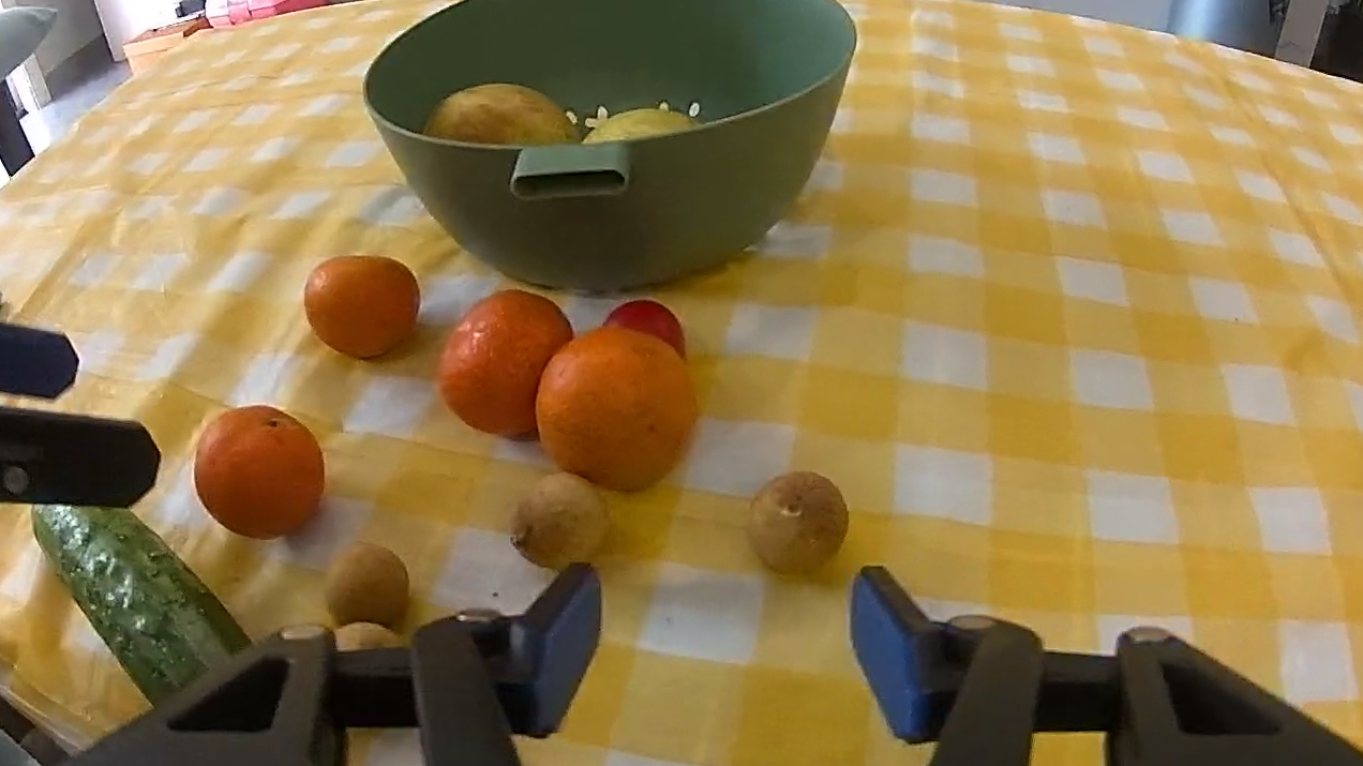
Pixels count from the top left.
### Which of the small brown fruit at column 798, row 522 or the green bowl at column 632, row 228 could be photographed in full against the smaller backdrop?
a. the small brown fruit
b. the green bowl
a. the small brown fruit

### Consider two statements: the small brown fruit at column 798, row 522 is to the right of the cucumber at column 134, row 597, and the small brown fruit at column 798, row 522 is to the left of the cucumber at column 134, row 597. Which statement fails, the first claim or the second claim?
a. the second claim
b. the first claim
a. the second claim

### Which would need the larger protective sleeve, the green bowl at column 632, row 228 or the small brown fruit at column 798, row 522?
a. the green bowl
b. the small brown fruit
a. the green bowl

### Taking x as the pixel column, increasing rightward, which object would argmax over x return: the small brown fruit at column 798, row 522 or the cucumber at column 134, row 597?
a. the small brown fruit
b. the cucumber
a. the small brown fruit

